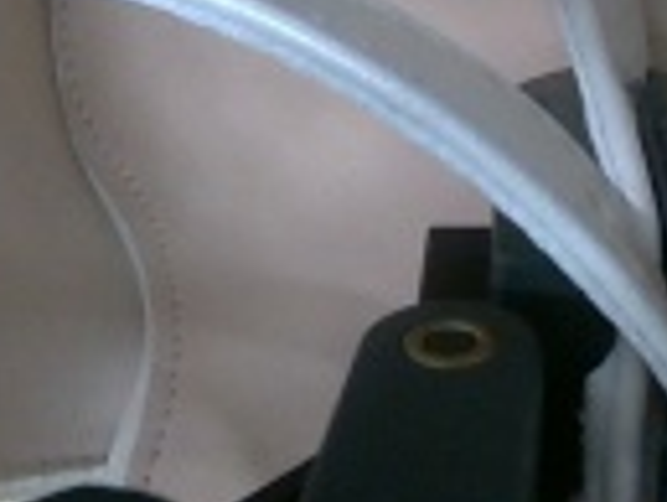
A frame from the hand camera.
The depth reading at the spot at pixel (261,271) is 15 centimetres.
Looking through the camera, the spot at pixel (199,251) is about 15 centimetres away.
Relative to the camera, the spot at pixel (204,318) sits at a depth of 15 centimetres.
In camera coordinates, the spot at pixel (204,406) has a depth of 15 centimetres.
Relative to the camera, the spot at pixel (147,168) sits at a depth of 15 centimetres.
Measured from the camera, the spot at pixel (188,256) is 15 centimetres away.
